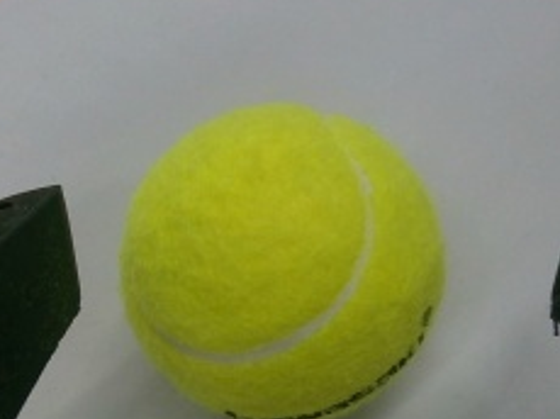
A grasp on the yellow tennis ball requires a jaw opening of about 6 centimeters.
